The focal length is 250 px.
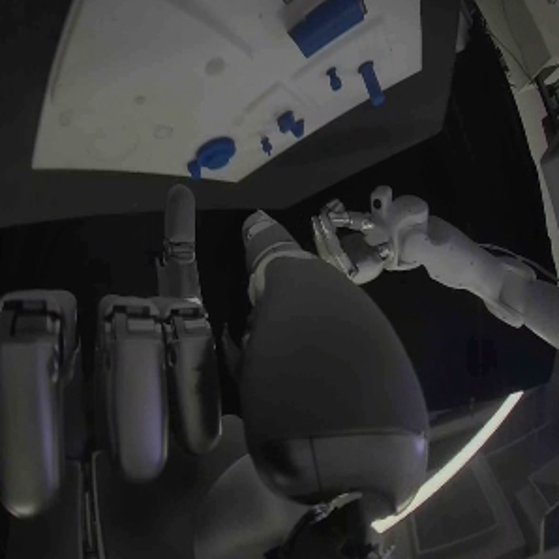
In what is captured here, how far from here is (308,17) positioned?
0.535 ft

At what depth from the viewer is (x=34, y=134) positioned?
148 mm

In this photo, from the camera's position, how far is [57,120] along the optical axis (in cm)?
15.1

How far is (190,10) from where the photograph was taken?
0.431 feet

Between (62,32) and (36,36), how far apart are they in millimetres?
20

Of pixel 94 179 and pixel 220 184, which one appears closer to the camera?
pixel 94 179

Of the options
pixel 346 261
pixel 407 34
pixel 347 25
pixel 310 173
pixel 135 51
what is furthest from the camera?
pixel 310 173

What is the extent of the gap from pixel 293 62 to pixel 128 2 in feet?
0.590

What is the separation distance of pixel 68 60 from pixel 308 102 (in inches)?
11.22

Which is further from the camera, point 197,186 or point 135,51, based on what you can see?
point 197,186

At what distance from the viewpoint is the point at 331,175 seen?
72.5 cm

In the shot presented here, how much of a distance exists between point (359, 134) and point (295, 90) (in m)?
0.266

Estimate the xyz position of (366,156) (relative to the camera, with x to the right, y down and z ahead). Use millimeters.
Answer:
(252, -267, 659)

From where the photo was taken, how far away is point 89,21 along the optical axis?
91 millimetres

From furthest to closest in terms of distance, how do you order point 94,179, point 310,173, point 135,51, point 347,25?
point 310,173 > point 94,179 > point 347,25 > point 135,51

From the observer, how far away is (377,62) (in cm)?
26.5

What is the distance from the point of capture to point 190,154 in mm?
332

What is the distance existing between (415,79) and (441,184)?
0.898 metres

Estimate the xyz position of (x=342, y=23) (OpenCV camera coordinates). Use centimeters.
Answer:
(6.0, -16.1, 16.2)

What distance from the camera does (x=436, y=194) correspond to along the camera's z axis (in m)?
1.050

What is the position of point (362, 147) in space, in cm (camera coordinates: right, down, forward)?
(21.2, -25.2, 57.4)

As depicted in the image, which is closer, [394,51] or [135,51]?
[135,51]

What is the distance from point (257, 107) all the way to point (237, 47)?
11.3cm
